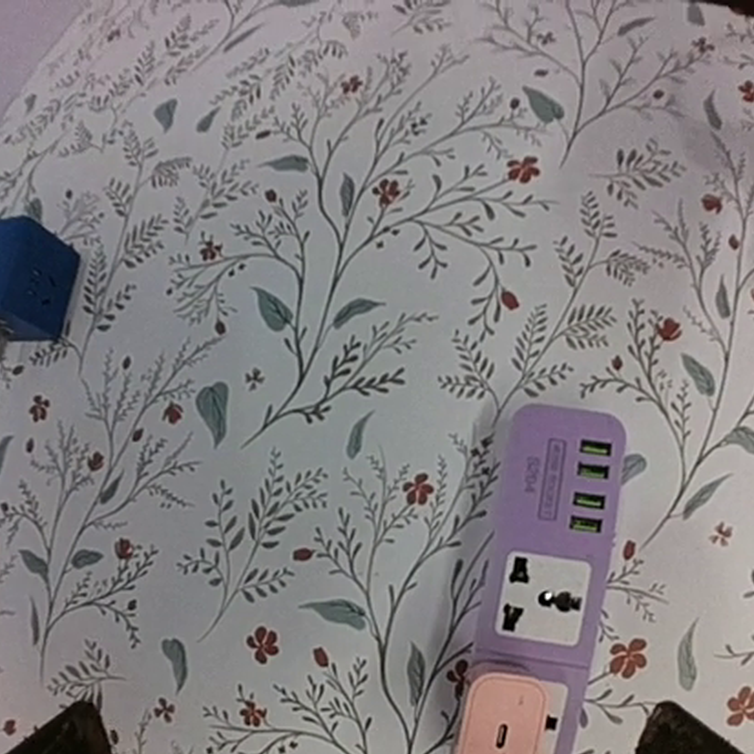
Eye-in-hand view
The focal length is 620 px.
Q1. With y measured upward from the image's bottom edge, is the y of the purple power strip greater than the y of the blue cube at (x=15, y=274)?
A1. no

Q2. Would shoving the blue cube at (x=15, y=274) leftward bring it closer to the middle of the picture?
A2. no

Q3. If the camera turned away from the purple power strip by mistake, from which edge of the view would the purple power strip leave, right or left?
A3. right

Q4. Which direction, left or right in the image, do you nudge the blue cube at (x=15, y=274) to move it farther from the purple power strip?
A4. left

